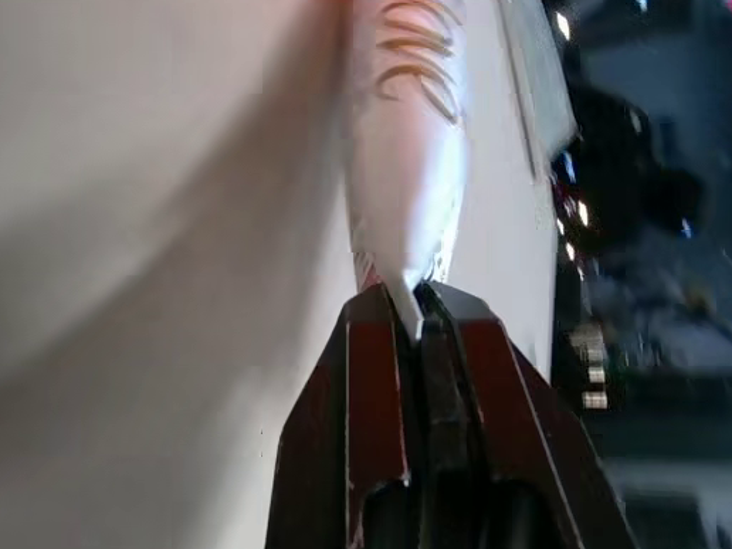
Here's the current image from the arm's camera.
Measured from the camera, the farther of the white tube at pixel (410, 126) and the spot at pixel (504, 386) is the white tube at pixel (410, 126).
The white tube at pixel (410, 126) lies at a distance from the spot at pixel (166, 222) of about 43 mm.
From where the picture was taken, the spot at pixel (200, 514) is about 90 mm away.
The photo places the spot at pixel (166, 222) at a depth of 89 mm.
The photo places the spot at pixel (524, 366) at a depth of 70 mm.
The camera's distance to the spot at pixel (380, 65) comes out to 106 mm.
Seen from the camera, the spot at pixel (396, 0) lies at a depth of 118 mm.
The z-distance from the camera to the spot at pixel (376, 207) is 87 mm.
